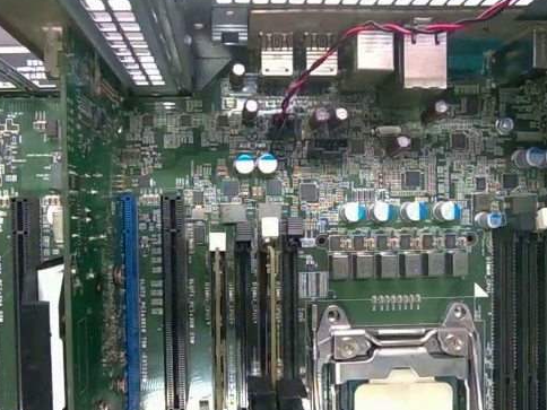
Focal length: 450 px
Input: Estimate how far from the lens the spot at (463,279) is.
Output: From the lens, the spot at (463,279) is about 20.1 centimeters away.
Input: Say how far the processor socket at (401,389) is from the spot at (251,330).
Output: The processor socket at (401,389) and the spot at (251,330) are 6.8 centimeters apart.
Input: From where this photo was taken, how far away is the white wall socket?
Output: There isn't a white wall socket in this view.
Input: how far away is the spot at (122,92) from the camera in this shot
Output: The distance from the camera to the spot at (122,92) comes out to 17.5 centimeters.
